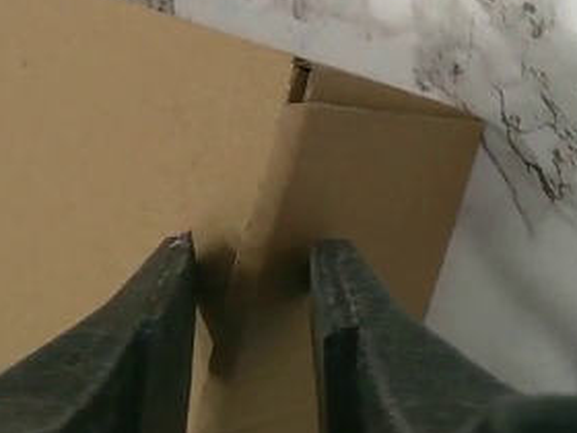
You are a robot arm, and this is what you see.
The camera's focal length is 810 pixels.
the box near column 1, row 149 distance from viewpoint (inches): 8.0
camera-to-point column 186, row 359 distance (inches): 4.8
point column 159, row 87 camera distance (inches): 6.3
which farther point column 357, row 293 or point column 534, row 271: point column 534, row 271
